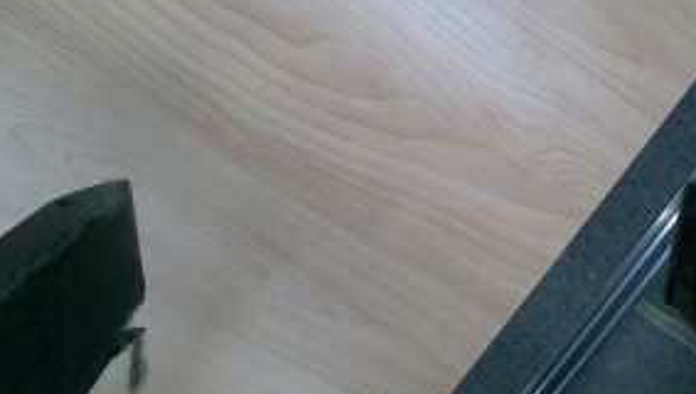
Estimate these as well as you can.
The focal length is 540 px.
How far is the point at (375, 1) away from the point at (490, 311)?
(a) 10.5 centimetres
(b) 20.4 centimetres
(b) 20.4 centimetres
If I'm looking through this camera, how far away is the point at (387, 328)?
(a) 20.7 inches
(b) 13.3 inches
(b) 13.3 inches
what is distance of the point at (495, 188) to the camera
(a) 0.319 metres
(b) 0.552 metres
(a) 0.319 metres
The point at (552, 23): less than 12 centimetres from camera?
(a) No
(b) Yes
(a) No
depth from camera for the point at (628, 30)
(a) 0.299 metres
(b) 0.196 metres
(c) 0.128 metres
(a) 0.299 metres
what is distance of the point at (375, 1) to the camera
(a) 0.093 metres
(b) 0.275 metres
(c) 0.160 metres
(b) 0.275 metres
